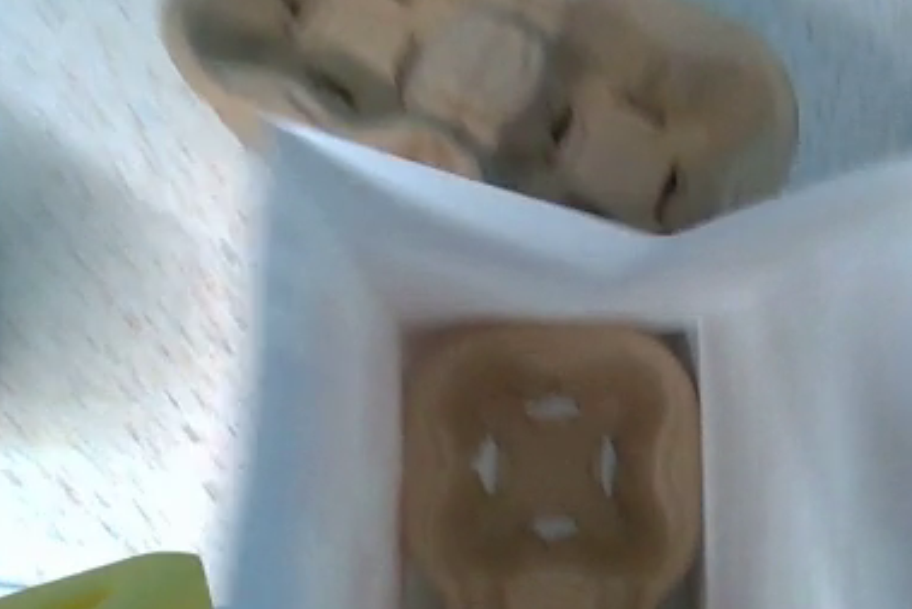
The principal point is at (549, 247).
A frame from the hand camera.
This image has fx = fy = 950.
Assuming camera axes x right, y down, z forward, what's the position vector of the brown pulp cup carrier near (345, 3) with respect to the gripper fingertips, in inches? [-3.1, -5.0, 10.4]
